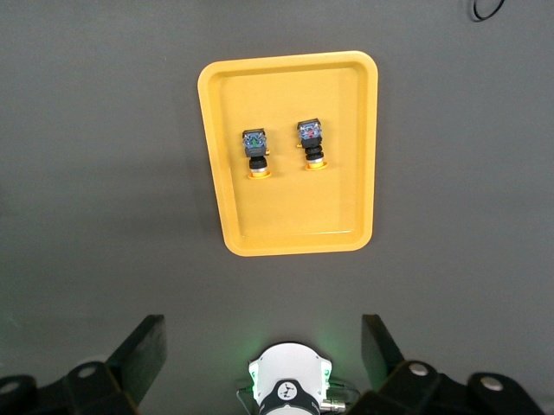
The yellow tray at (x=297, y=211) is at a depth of 0.609 m.
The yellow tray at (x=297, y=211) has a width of 0.262 m.
